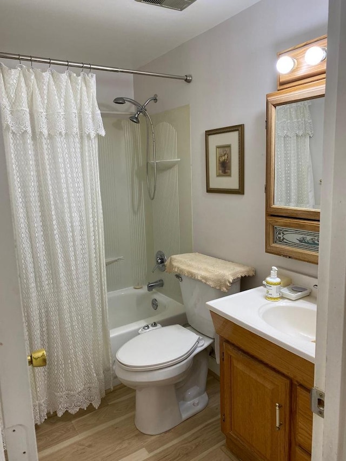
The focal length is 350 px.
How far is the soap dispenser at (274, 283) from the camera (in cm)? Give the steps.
Edge pixels: (272, 266), (272, 301)
Real size ~ 17.7 cm
Size in the image = 301 - 266 = 35 px
Distance = focal length * real size / size in the image = 350 * 17.7 / 35 = 177.0 cm
